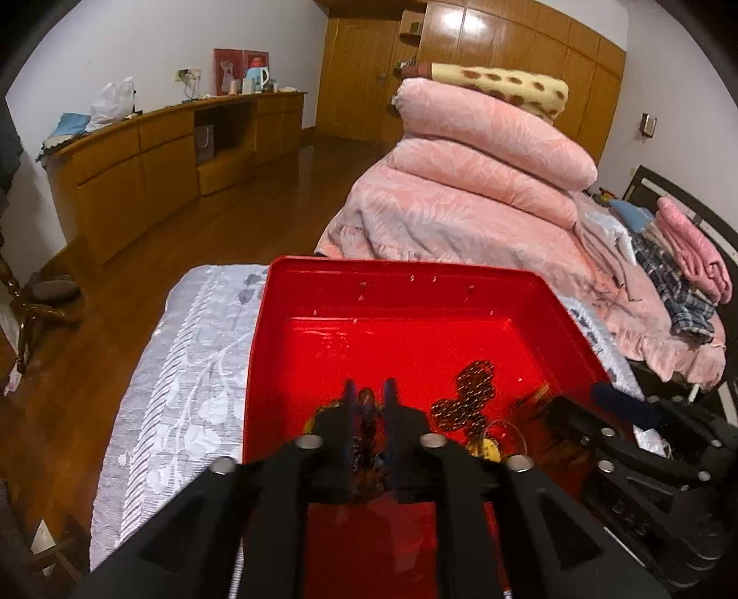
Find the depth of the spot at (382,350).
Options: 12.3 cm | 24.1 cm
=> 24.1 cm
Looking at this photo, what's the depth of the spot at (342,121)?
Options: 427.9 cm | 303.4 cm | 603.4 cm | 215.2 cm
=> 303.4 cm
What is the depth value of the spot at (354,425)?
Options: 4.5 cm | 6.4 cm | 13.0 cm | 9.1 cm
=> 9.1 cm
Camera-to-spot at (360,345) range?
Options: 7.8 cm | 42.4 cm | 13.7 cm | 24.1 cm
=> 24.1 cm
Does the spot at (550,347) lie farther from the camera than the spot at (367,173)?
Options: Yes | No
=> No
